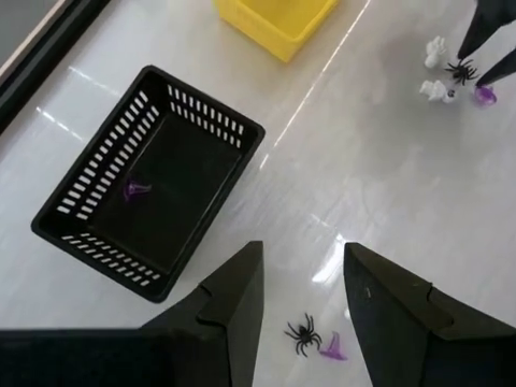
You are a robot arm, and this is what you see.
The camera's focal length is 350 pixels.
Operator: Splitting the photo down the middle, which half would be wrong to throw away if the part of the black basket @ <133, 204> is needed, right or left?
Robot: Left.
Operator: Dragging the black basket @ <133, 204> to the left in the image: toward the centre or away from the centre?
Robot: Away from the centre.
